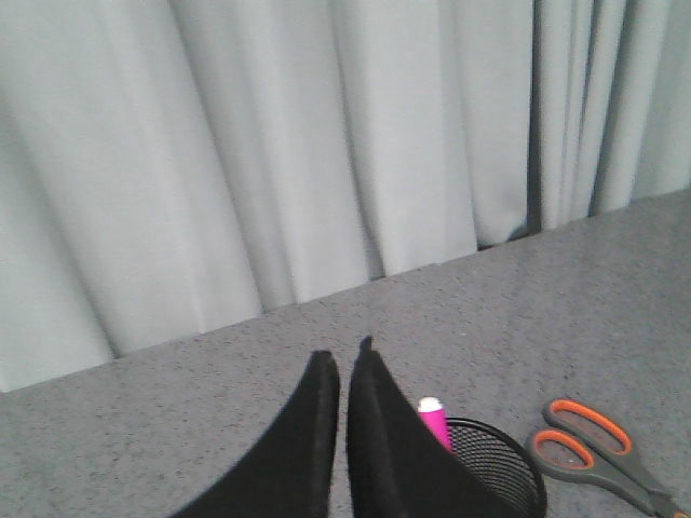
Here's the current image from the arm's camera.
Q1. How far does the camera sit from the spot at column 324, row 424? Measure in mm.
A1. About 82 mm.

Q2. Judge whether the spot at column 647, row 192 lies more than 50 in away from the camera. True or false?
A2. False.

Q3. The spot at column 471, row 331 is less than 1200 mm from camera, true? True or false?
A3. True.

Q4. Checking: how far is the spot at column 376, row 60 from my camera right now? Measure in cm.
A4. About 52.4 cm.

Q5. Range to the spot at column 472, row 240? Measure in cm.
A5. About 67.7 cm.

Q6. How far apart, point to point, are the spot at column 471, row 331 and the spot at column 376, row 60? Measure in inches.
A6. About 11.4 in.

